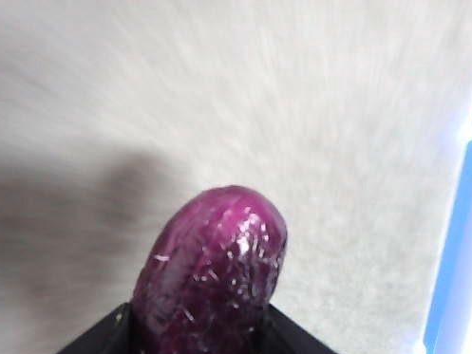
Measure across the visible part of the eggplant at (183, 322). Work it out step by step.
True size ≈ 3.6 cm
Edges: (131, 308), (258, 343)
Size in pixels = √((258 - 131)² + (343 - 308)²) = 132 px
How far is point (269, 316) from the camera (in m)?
0.117
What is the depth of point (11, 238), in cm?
19.7
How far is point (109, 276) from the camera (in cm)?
20.4
